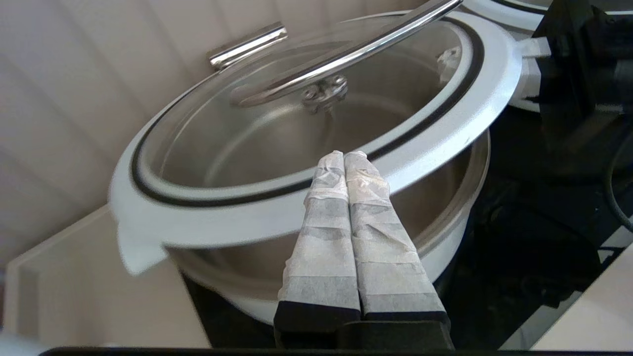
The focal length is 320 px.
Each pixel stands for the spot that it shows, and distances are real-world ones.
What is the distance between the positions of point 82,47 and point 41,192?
19.9 cm

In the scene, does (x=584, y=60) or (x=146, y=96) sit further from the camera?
(x=146, y=96)

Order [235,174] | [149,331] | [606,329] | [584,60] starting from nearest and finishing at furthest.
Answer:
[584,60], [606,329], [149,331], [235,174]

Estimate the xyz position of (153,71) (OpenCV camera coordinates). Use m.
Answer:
(-0.216, -0.146, 0.420)

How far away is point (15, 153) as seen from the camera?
38.1 cm

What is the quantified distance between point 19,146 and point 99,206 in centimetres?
12.4

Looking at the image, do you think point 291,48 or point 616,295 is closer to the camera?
point 616,295

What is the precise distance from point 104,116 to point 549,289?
0.54 metres

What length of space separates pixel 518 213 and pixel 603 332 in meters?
0.12

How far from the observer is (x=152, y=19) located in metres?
0.39

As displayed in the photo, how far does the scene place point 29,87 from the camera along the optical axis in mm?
361

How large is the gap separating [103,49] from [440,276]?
1.500 feet

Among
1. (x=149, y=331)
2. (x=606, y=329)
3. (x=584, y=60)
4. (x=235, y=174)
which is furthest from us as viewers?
(x=235, y=174)

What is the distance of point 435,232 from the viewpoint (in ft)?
0.72

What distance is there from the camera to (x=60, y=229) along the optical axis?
45.4 centimetres

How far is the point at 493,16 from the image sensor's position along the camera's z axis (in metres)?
0.37

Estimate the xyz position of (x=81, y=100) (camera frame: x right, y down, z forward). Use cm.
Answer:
(-29.0, -10.2, 39.2)

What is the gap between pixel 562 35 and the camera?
224mm

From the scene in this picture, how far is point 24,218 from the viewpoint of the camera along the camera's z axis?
0.42 meters

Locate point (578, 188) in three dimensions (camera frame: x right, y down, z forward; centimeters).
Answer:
(28.7, 0.6, 34.8)

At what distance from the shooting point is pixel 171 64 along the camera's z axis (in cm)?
42.7

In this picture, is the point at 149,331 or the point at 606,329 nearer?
the point at 606,329

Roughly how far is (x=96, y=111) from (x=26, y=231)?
19.5 centimetres
